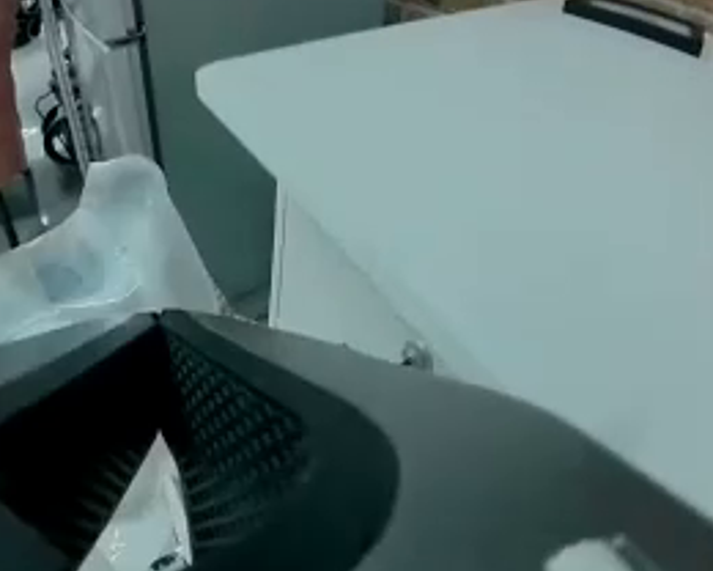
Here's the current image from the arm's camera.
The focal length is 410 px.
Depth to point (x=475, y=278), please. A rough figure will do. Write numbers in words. seventeen centimetres
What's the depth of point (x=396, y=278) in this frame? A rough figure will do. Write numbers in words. sixteen centimetres
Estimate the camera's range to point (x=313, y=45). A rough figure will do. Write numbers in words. twenty-nine centimetres
